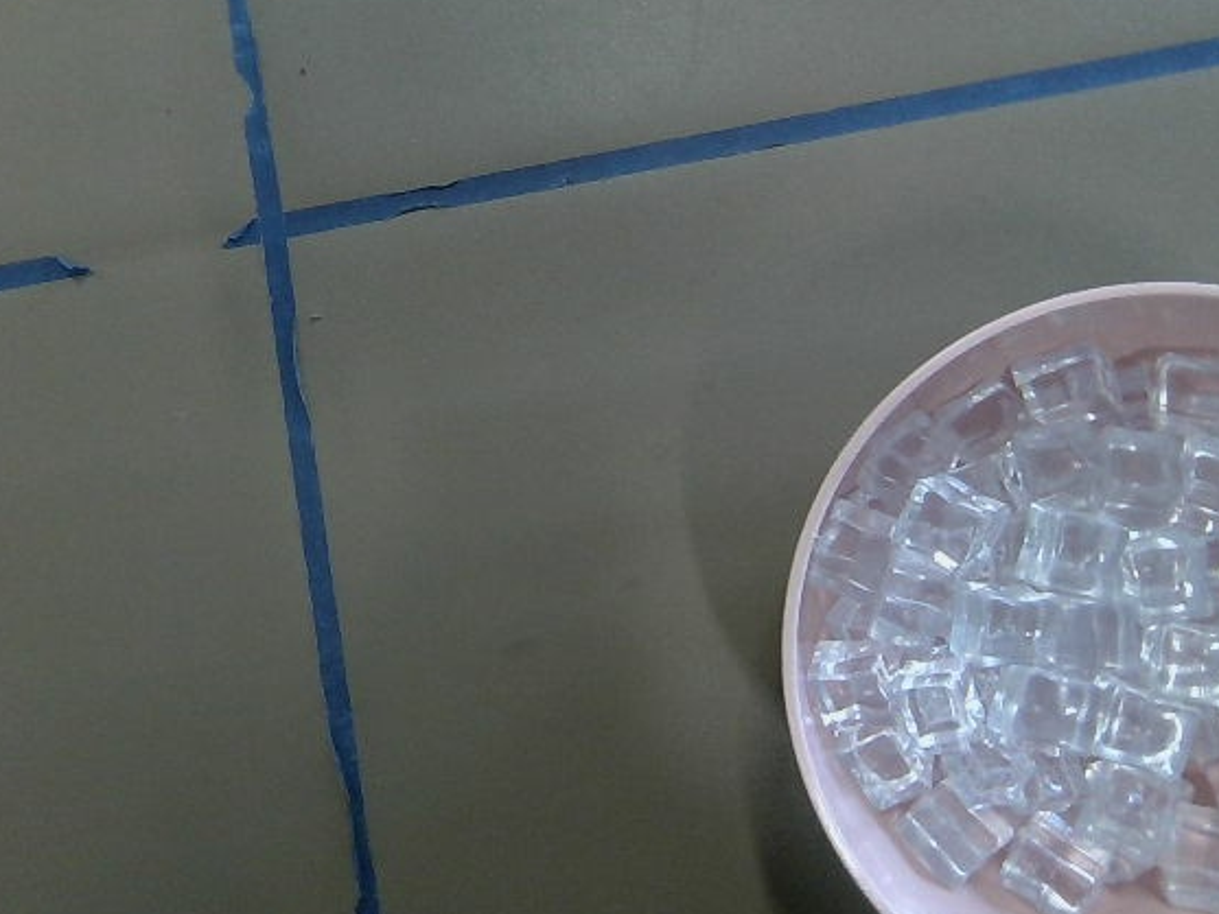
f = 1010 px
the ice at (950, 840) aperture needed (m): 0.025
